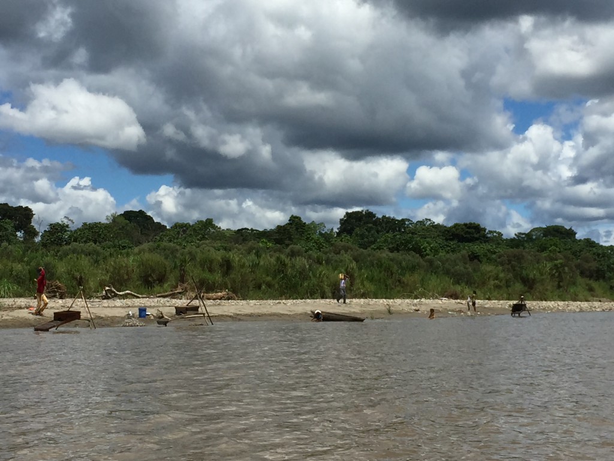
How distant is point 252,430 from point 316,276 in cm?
2924

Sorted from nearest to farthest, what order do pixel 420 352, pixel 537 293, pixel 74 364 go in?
1. pixel 74 364
2. pixel 420 352
3. pixel 537 293

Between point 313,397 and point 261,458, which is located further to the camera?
point 313,397

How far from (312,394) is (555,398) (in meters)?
4.43

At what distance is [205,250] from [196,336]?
18.7 meters

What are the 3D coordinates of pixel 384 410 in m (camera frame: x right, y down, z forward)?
(1.26, 2.95, 10.77)

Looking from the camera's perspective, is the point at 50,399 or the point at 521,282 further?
the point at 521,282

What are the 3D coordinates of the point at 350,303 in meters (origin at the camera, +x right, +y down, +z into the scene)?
(2.36, 3.95, 35.59)

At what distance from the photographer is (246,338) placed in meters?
21.6

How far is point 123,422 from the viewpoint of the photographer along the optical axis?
970 cm

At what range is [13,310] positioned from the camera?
86.1ft

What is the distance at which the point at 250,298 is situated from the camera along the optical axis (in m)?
34.9

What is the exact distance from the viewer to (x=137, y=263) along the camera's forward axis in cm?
3494

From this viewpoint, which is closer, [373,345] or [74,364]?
[74,364]

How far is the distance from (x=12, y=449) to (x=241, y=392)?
469cm

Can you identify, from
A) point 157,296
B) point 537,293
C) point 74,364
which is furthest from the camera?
point 537,293

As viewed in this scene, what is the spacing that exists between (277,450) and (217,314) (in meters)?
20.8

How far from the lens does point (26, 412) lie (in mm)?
10211

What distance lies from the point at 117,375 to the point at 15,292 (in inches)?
773

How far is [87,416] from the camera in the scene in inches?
396

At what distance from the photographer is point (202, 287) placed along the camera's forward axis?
3378cm

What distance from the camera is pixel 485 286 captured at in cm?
4744

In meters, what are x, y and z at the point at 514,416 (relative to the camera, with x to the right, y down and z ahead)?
(3.28, 2.94, 10.36)
